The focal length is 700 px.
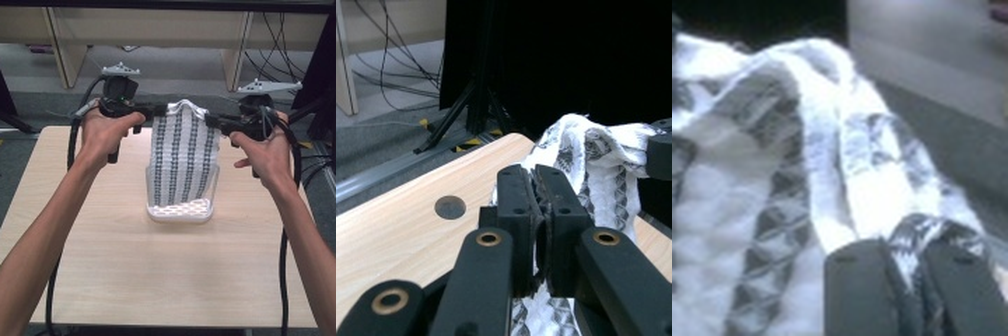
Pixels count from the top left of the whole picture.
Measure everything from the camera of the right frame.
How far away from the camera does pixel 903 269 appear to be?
9.6cm

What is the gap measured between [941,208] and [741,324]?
68 mm

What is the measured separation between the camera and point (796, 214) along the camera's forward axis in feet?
0.49

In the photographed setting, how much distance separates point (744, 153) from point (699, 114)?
0.01 m

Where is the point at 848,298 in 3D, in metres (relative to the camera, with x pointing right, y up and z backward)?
(0.001, -0.016, -0.085)

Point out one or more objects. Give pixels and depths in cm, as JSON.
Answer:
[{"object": "cloth", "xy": [715, 263], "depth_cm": 16.0}]

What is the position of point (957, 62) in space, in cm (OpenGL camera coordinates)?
(35.2, 30.7, -215.3)

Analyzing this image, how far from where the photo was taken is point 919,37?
2.31 metres

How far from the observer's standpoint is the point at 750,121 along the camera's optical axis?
0.470ft

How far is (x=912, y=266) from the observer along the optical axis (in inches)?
3.78

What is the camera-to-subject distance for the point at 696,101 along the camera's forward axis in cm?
14.8

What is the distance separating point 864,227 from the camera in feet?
0.34

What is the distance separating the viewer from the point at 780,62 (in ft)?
0.44
